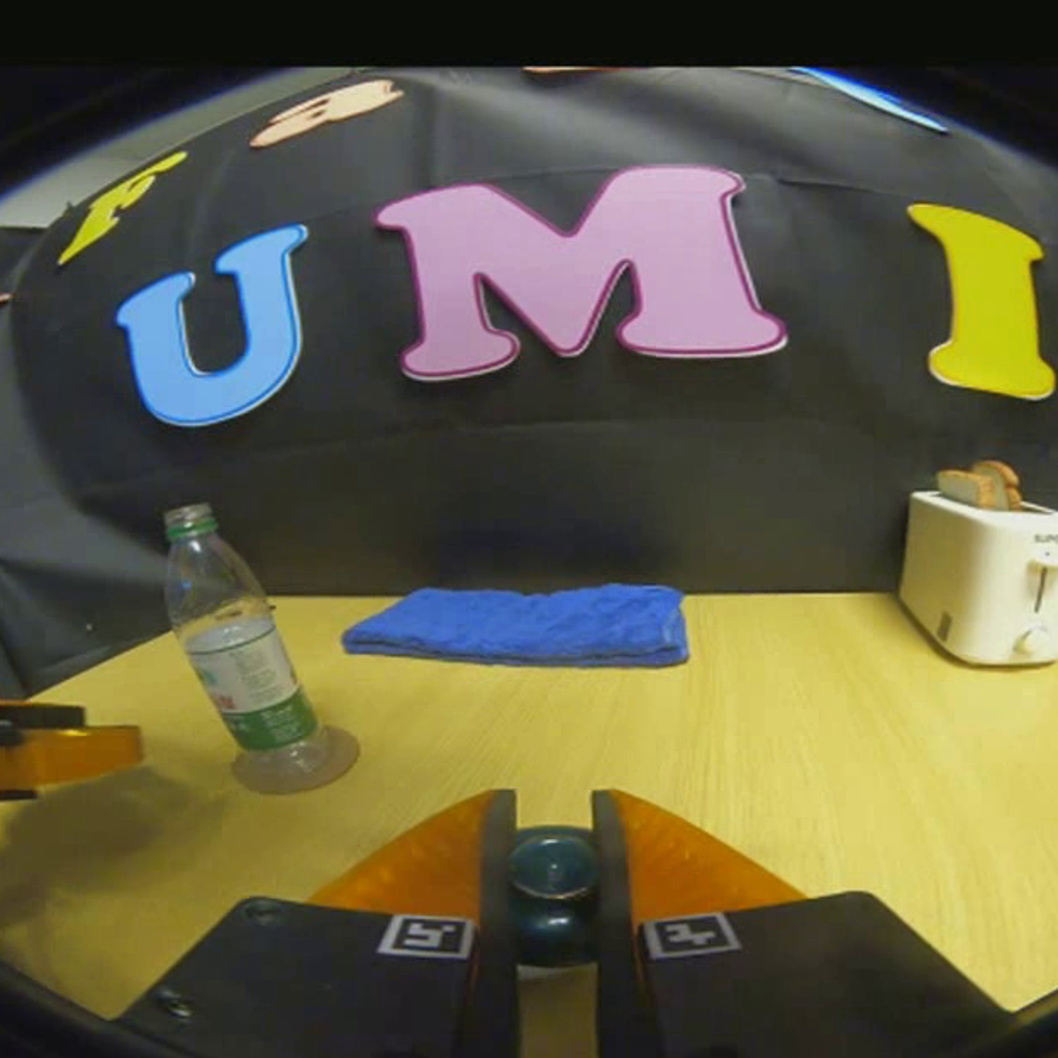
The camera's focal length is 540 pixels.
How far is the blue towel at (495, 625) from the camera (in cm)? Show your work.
True span ≈ 33.2 cm
Endpoints: (356, 625), (684, 625)
Span in pixels = 684 − 356 = 328 px
Depth = focal length × true span / span in pixels = 540 × 33.2 / 328 = 54.7 cm
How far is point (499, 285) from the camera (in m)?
0.45
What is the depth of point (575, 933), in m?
0.09
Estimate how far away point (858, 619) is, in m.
0.50
